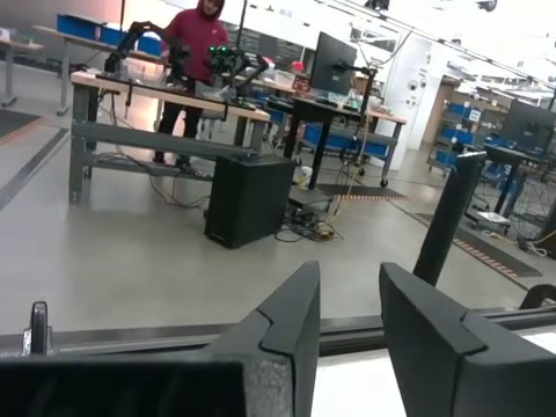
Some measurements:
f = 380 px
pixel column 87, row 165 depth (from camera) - 264 centimeters
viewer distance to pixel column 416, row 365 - 7 centimeters
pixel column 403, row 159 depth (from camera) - 564 centimeters
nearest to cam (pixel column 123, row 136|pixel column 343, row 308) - Pixel column 343, row 308
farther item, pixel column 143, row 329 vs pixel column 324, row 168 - Pixel column 324, row 168
